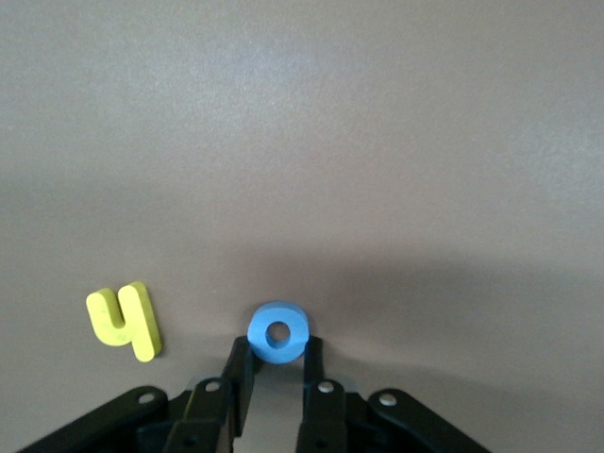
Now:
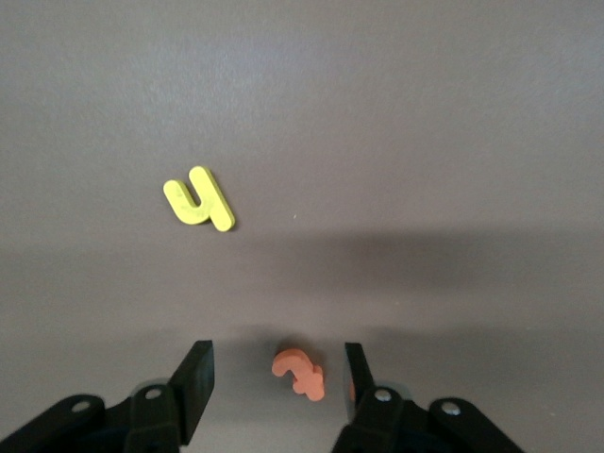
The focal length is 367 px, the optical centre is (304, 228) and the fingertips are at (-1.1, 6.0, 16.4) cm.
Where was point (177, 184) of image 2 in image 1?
[103, 298]
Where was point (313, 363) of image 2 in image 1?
out of view
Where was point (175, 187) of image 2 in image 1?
[99, 301]
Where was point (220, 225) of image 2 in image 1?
[141, 354]
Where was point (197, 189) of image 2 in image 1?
[124, 309]
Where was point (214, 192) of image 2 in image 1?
[142, 316]
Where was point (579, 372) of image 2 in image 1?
out of view
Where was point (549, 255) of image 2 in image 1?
out of view
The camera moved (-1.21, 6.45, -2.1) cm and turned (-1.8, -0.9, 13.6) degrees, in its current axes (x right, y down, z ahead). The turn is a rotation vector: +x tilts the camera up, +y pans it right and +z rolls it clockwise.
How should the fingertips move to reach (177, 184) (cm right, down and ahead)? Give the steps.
Same point in image 1: (103, 298)
Lens distortion: small
Corrected for the turn = (103, 298) rotated by (1.8, 0.9, -13.6) degrees = (132, 330)
Shift in y = 330 - 184 = 146 px
Pixels from centre = 330 - 228 = 102 px
Depth = (focal length * move down - pixels from centre * move ahead) / shift = (367 * 6.45 - 102 * (-2.1)) / 146 = (2367.15 - (-214.2)) / 146 = 2581.35 / 146 = 17.7 cm
Right of the camera = (x - centre x) * depth / focal length = (177 - 304) * 17.7 / 367 = -6.1 cm
Down from the camera = (y - centre y) * depth / focal length = (184 - 228) * 17.7 / 367 = -2.1 cm
Offset = (right, down, depth) - fingertips = (-6.1, -2.1, 17.7) - (-1.1, 6.0, 16.4) = (-5.0, -8.1, 1.3) cm
Between the fingers? no
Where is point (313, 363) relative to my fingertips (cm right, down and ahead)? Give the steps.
Same point in image 1: out of view, so can't triangulate
Estimated depth ≈ 19.5 cm
Right of the camera = (x - centre x) * depth / focal length = (313 - 304) * 19.5 / 367 = 0.5 cm
Down from the camera = (y - centre y) * depth / focal length = (363 - 228) * 19.5 / 367 = 7.2 cm
Offset = (right, down, depth) - fingertips = (0.5, 7.2, 19.5) - (-1.1, 6.0, 16.4) = (1.6, 1.2, 3.1) cm
Between the fingers? no
